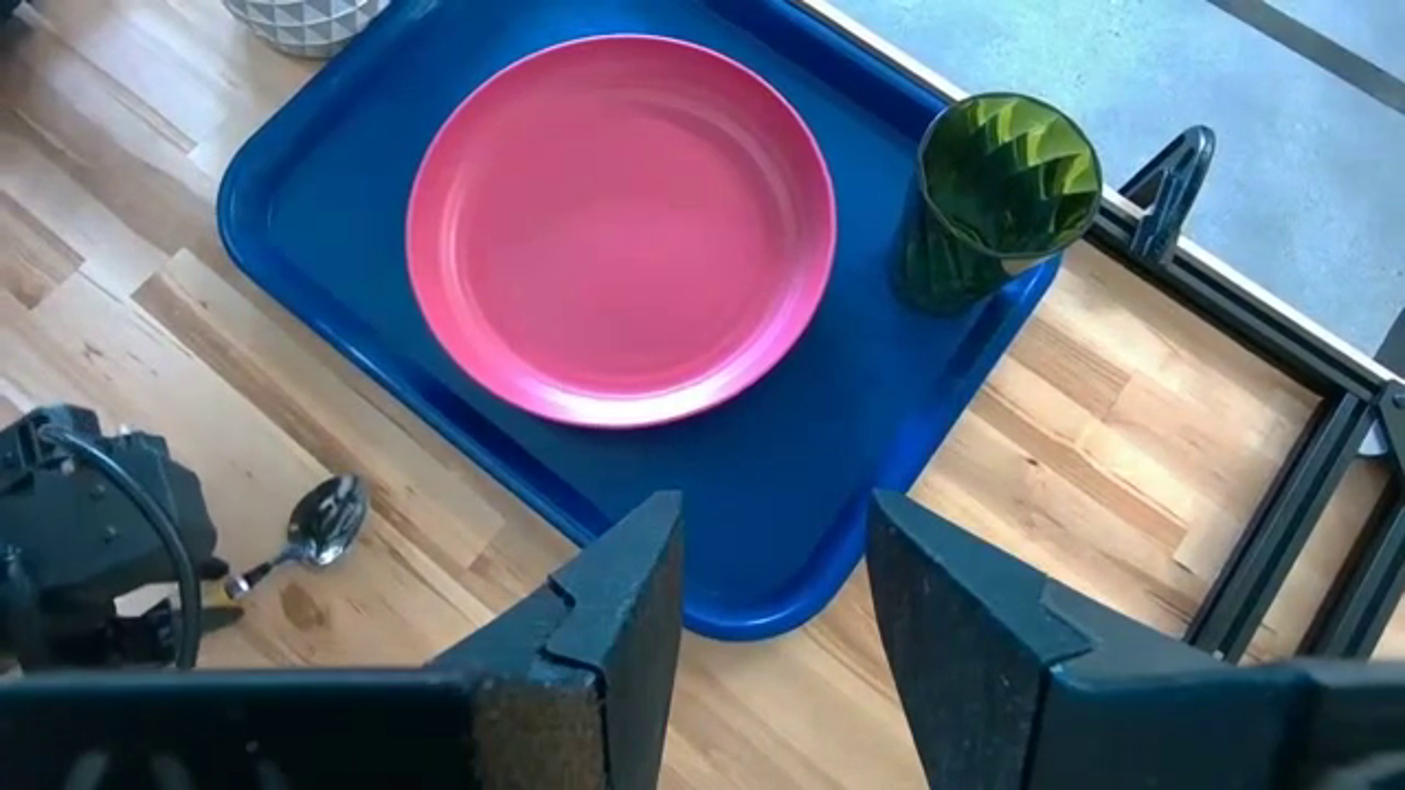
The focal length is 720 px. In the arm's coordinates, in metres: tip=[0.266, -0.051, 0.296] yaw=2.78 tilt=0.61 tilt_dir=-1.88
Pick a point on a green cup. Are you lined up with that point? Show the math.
Green cup: pixel (1006, 185)
Where the gripper would land if it went straight down: (753, 565)
Gap right in the image ≈ 0.142 m
Gap up in the image ≈ 0.205 m
Image right, in the arm's axes = (cos(yaw), sin(yaw)) = (cos(2.78), sin(2.78)) = (-0.935, 0.354)
Image up, in the arm's axes = (-sin(yaw), cos(yaw)) = (-0.354, -0.935)
Move = gap right * image right + gap up * image up = 0.142 * (-0.935, 0.354) + 0.205 * (-0.354, -0.935) = (-0.205, -0.141) m
New position = tip + move = (0.266, -0.051) + (-0.205, -0.141) = (0.061, -0.192) m
Length of the move = sqrt((-0.205)^2 + (-0.141)^2) = 0.249 m
Lined up (within 0.02 m)? 0.249 >= 0.02, so no
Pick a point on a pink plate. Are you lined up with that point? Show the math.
Pink plate: pixel (622, 229)
Where the gripper would land if it went straight down: (753, 565)
Gap right in the image ≈ -0.081 m
Gap up in the image ≈ 0.205 m
Image right, in the arm's axes = (cos(yaw), sin(yaw)) = (cos(2.78), sin(2.78)) = (-0.935, 0.354)
Image up, in the arm's axes = (-sin(yaw), cos(yaw)) = (-0.354, -0.935)
Move = gap right * image right + gap up * image up = -0.081 * (-0.935, 0.354) + 0.205 * (-0.354, -0.935) = (0.003, -0.220) m
New position = tip + move = (0.266, -0.051) + (0.003, -0.220) = (0.269, -0.271) m
Length of the move = sqrt(0.003^2 + (-0.220)^2) = 0.220 m
Lined up (within 0.02 m)? 0.220 >= 0.02, so no
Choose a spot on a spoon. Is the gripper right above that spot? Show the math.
Spoon: pixel (330, 514)
Where the gripper would land if it went straight down: (753, 565)
Gap right in the image ≈ -0.243 m
Gap up in the image ≈ 0.027 m
Image right, in the arm's axes = (cos(yaw), sin(yaw)) = (cos(2.78), sin(2.78)) = (-0.935, 0.354)
Image up, in the arm's axes = (-sin(yaw), cos(yaw)) = (-0.354, -0.935)
Move = gap right * image right + gap up * image up = -0.243 * (-0.935, 0.354) + 0.027 * (-0.354, -0.935) = (0.218, -0.111) m
New position = tip + move = (0.266, -0.051) + (0.218, -0.111) = (0.484, -0.162) m
Length of the move = sqrt(0.218^2 + (-0.111)^2) = 0.245 m
Lined up (within 0.02 m)? 0.245 >= 0.02, so no
